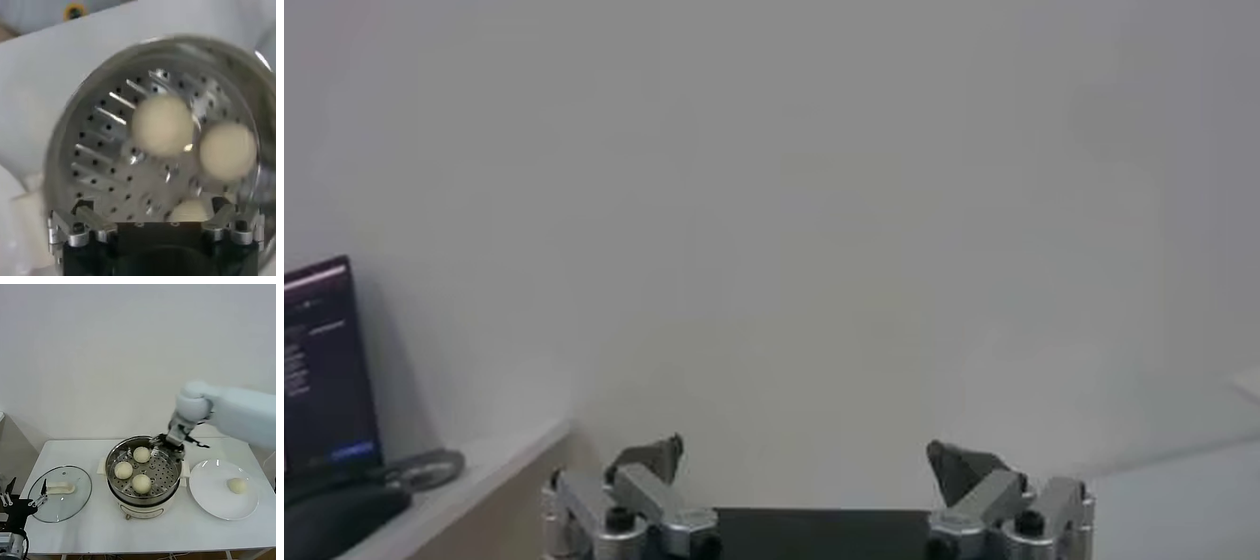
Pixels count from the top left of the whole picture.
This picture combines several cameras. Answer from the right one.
Straight-line distance, the mouse at column 330, row 522 to point column 747, row 253: 41.4 centimetres.
Relative to the camera, point column 1175, row 307 is deeper than the mouse at column 330, row 522 by 13.4 centimetres.
In camera coordinates, point column 1063, row 327 has a depth of 60.8 centimetres.
The distance separating point column 1175, row 307 and point column 1241, row 72 is roughly 21.9 centimetres.
Point column 321, row 311 appears at a camera distance of 69.5 centimetres.
distance from point column 321, row 311 to point column 782, row 360 is roughly 51.9 centimetres
The camera is separated from point column 1241, row 72 by 56.0 centimetres.
